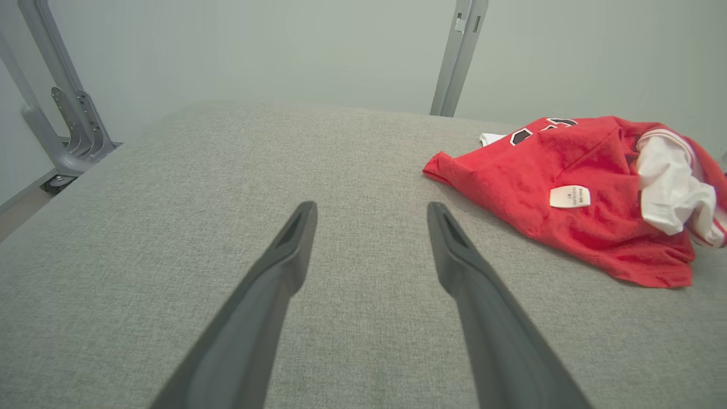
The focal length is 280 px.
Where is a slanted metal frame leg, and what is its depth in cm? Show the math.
Pixel: (450, 75)
Edges: (444, 53), (471, 60)
Size in the image = √((471 - 444)² + (60 - 53)²) = 28 px
Real size ≈ 7.4 cm
Distance = focal length × real size / size in the image = 280 × 7.4 / 28 = 74.0 cm
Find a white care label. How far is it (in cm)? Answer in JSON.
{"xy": [569, 196], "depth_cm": 24.8}
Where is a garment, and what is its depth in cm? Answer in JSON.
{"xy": [564, 152], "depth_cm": 27.1}
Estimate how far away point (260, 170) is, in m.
0.297
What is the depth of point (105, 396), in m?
0.147
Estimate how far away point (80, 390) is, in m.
0.147
